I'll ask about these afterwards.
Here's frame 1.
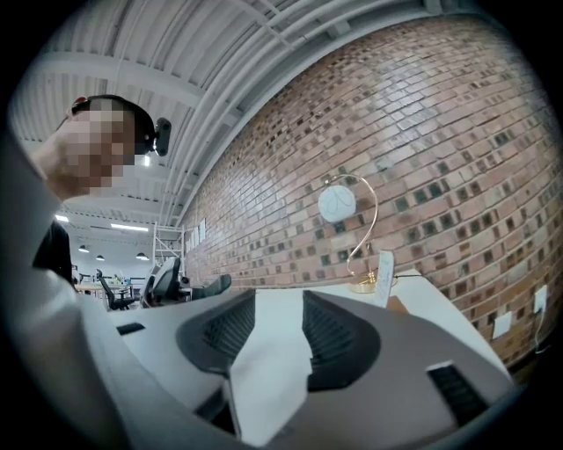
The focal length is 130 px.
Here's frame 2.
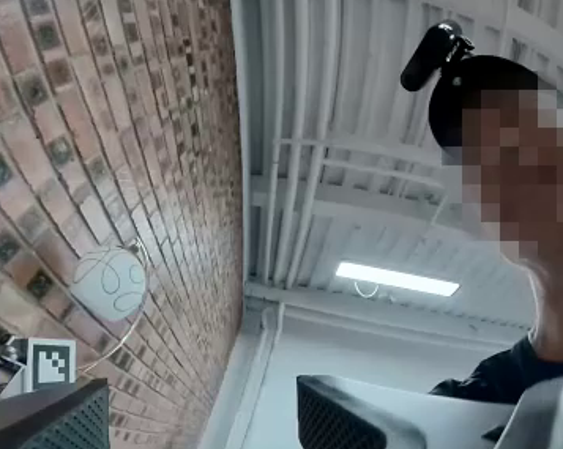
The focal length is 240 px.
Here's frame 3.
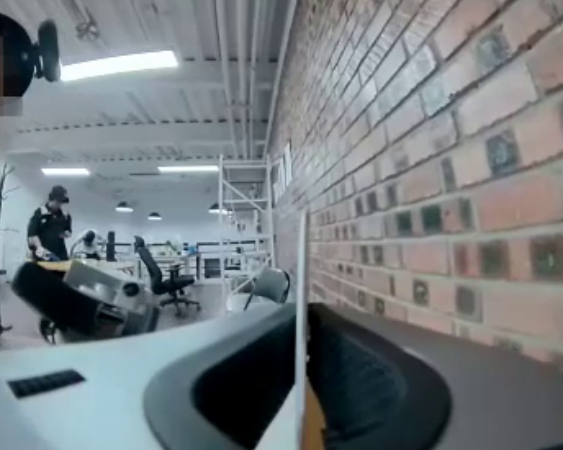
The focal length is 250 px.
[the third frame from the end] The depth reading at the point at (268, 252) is 32 in.
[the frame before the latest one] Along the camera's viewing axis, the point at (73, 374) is 7 in out.
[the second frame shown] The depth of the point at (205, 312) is 52 in.
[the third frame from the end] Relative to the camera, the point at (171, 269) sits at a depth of 6 in.
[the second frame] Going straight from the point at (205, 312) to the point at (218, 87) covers 48 in.
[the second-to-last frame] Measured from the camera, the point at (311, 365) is 110 in away.
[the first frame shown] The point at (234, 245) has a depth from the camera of 42 in.
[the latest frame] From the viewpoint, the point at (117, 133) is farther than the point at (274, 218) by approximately 32 in.
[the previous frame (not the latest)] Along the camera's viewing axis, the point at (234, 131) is 54 in out.
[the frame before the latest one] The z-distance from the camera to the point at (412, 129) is 77 in.
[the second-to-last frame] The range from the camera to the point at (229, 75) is 45 in.
